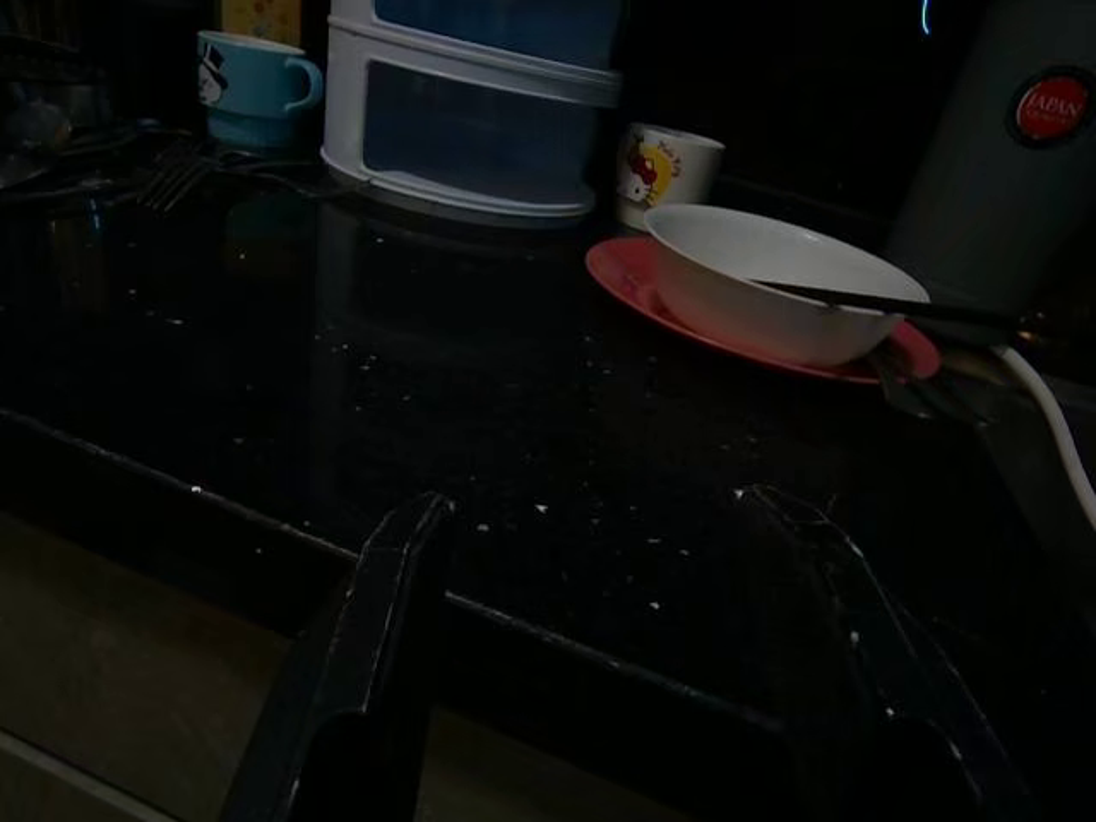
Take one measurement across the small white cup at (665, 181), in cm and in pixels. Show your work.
Real span ≈ 8.0 cm
Endpoints: (618, 170), (708, 192)
Span in the image = sqrt((708 - 618)^2 + (192 - 170)^2) = 93 px
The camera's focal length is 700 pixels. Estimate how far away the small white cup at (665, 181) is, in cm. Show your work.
Depth = focal length * real span / span in the image = 700 * 8.0 / 93 = 60.2 cm
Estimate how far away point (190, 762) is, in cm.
31.8
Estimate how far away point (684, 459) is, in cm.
28.1
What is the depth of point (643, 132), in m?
0.59
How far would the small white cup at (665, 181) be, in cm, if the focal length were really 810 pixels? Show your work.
Depth = focal length * real span / span in the image = 810 * 8.0 / 93 = 69.7 cm
